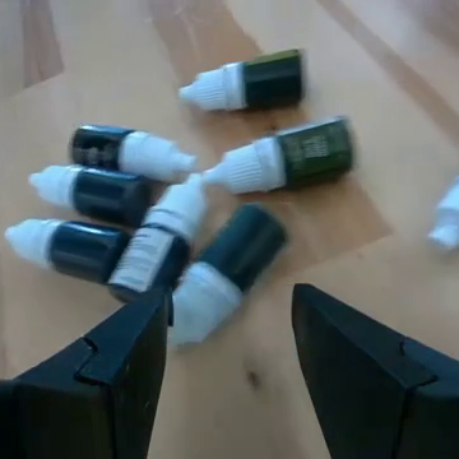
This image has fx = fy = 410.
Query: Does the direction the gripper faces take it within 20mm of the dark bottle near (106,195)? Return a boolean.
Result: false
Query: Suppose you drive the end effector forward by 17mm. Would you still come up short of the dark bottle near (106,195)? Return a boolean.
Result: true
